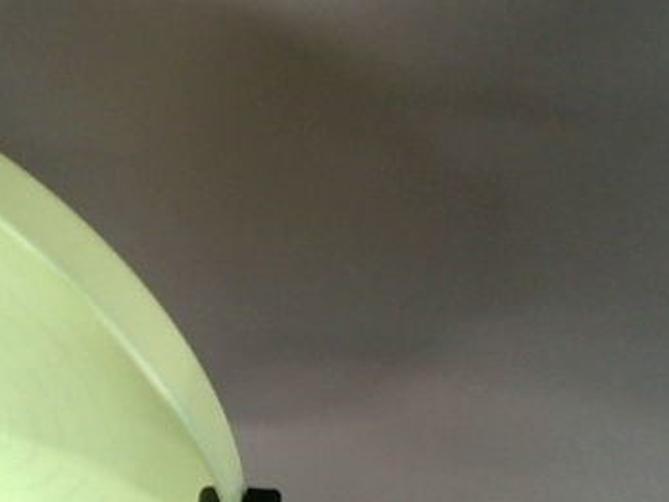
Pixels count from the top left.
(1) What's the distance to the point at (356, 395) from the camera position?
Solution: 11.4 inches
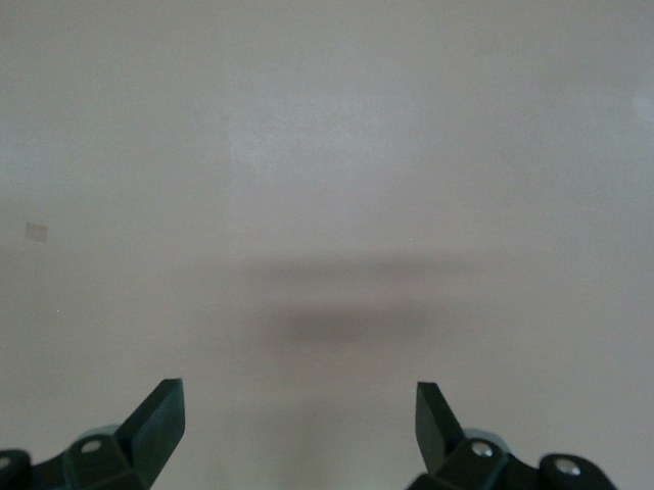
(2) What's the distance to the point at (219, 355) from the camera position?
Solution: 22.8 inches
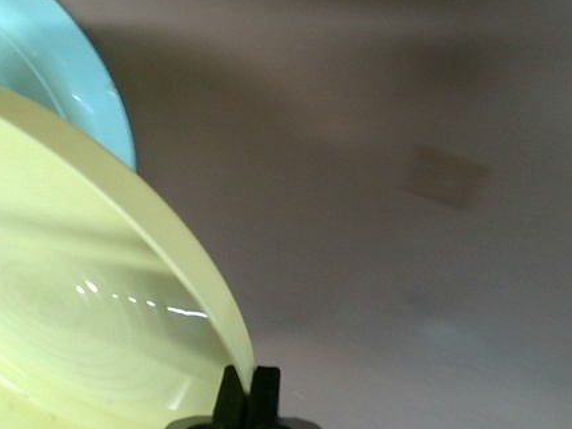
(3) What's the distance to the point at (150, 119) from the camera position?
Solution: 9.4 inches
